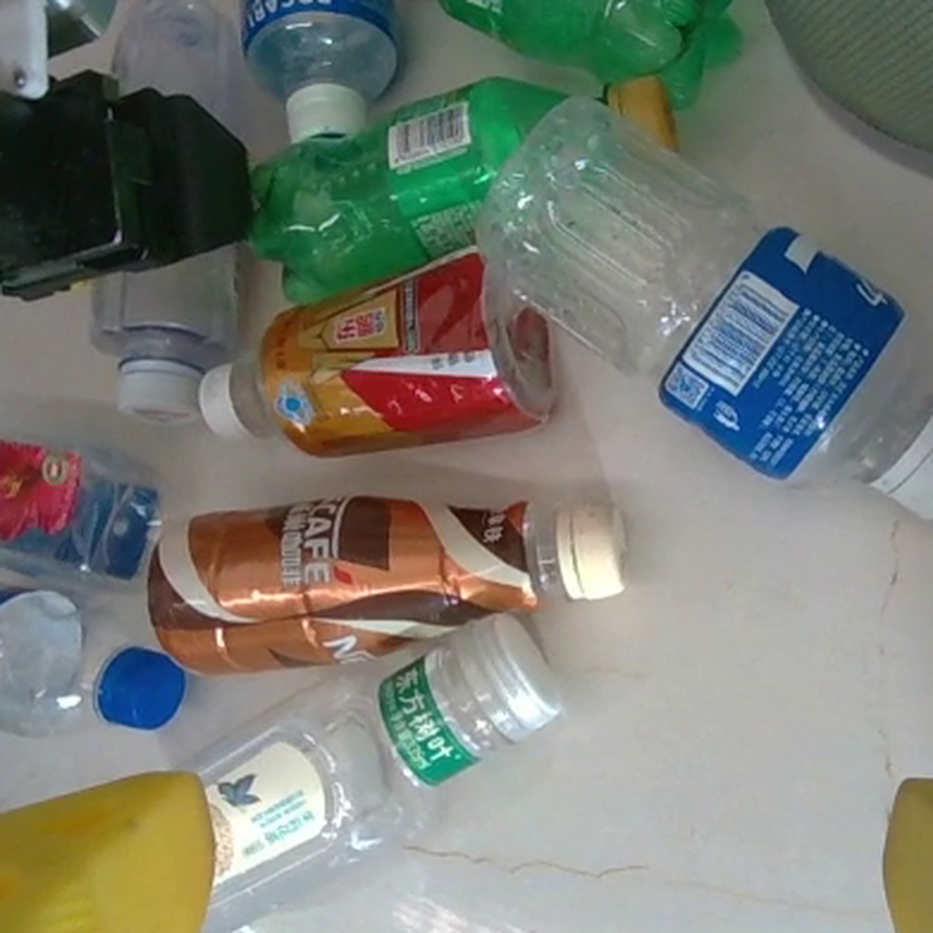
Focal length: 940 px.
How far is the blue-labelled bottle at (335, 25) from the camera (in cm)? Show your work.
True size ~ 6.1 cm
Endpoints: (241, 30), (396, 23)
Size in the image = sqrt((396 - 241)**2 + (30 - 23)**2) = 155 px
Depth = focal length * true size / size in the image = 940 * 6.1 / 155 = 37.0 cm
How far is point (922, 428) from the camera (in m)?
0.265
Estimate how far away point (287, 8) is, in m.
0.358
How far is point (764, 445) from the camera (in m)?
0.266
